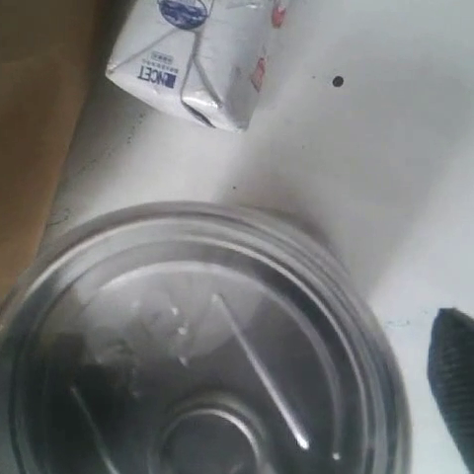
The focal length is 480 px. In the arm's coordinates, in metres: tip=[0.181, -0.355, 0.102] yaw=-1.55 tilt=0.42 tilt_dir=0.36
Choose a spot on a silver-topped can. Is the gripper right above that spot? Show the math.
Silver-topped can: pixel (189, 336)
Where the gripper would land: (244, 344)
Offset right in the image ~ -0.005 m
Offset up in the image ~ 0.009 m
Image right, in the arm's axes = (cos(yaw), sin(yaw)) = (cos(-1.55), sin(-1.55)) = (0.021, -1.000)
Image up, in the arm's axes = (-sin(yaw), cos(yaw)) = (1.000, 0.021)
Move = offset right * image right + offset up * image up = -0.005 * (0.021, -1.000) + 0.009 * (1.000, 0.021) = (0.009, 0.005) m
New position = tip + move = (0.181, -0.355) + (0.009, 0.005) = (0.190, -0.350) m
Length of the move = sqrt(0.009**2 + 0.005**2) = 0.010 m
Lined up (within 0.02 m)? 0.010 < 0.02, so yes
